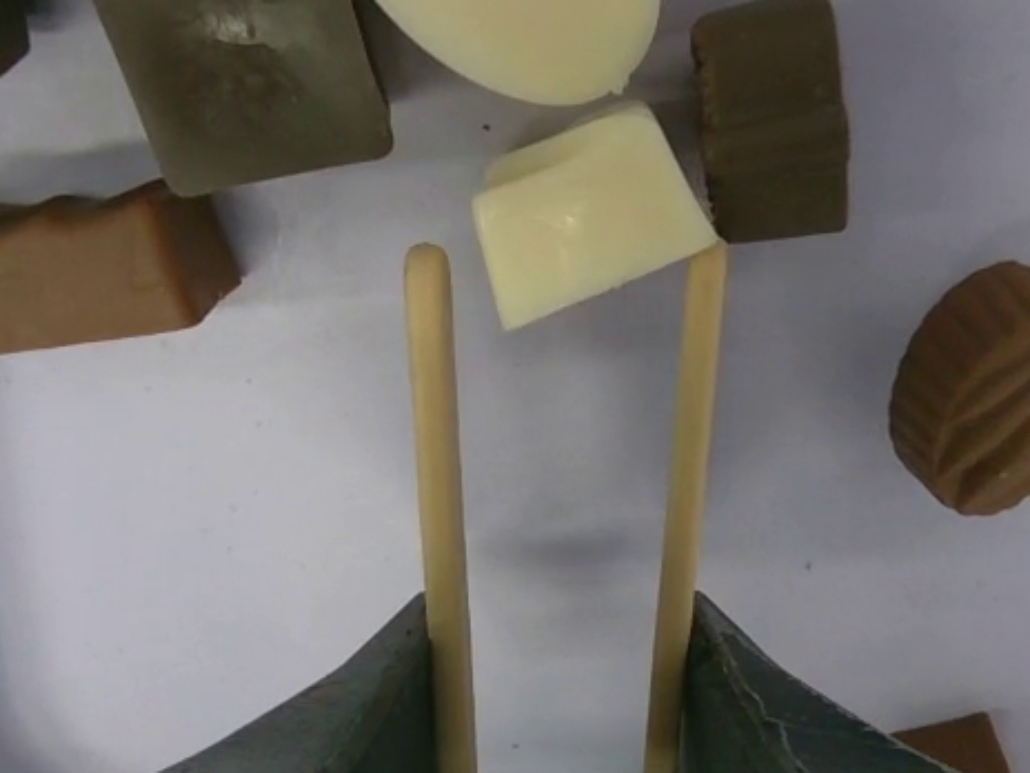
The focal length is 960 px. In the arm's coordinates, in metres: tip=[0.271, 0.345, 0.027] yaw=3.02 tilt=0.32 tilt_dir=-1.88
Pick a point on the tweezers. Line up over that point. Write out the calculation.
Tweezers: pixel (438, 520)
Where the gripper would land: (555, 549)
Gap right in the image ≈ -0.017 m
Gap up in the image ≈ 0.028 m
Image right, in the arm's axes = (cos(yaw), sin(yaw)) = (cos(3.02), sin(3.02)) = (-0.993, 0.121)
Image up, in the arm's axes = (-sin(yaw), cos(yaw)) = (-0.121, -0.993)
Move = gap right × image right + gap up × image up = -0.017 × (-0.993, 0.121) + 0.028 × (-0.121, -0.993) = (0.013, -0.030) m
Goal = tip + move = (0.271, 0.345) + (0.013, -0.030) = (0.284, 0.315) m
Distance to move = √(0.013² + (-0.030)²) = 0.033 m
Lined up already (within 0.02 m)? 0.033 ≥ 0.02, so no
